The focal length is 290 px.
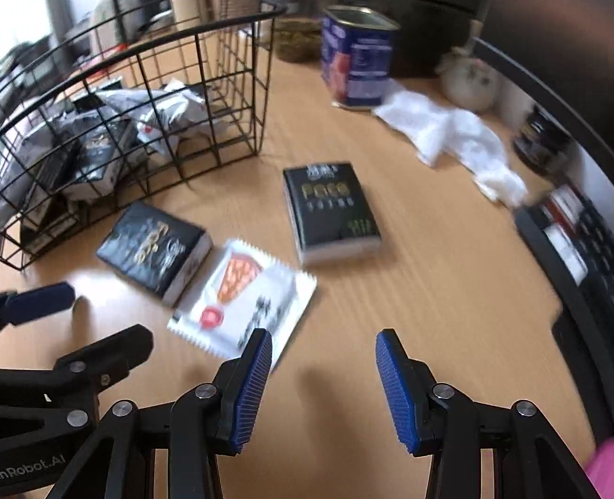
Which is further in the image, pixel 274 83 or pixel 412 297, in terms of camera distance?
pixel 274 83

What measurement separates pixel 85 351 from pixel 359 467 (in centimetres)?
13.4

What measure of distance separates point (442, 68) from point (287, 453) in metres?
0.401

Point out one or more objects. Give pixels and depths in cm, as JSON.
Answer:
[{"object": "dark jar", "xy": [541, 141], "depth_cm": 20.9}, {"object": "crumpled white cloth", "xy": [454, 134], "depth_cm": 22.4}, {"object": "white packet", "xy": [248, 308], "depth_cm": 15.3}, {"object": "packs", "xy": [155, 251], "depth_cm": 14.7}, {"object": "blue tin", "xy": [356, 59], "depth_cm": 20.8}, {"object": "basket", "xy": [211, 26], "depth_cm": 10.0}]

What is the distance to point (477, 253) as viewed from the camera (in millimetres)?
178

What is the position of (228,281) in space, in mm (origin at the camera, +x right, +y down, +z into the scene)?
(-45, 18, 160)

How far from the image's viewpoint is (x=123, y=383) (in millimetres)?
128

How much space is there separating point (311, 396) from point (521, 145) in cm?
31.3

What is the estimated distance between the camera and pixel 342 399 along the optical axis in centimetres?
13.1

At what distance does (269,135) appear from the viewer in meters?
0.230

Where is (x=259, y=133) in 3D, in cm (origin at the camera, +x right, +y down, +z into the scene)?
(-4.1, -9.8, 23.0)

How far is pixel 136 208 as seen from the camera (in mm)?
162

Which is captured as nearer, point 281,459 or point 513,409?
point 513,409

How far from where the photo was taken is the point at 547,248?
0.538 ft

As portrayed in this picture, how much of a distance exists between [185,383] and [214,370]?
1.8 cm

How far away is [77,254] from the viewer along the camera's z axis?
16.8 cm

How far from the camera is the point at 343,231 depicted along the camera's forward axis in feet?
0.515
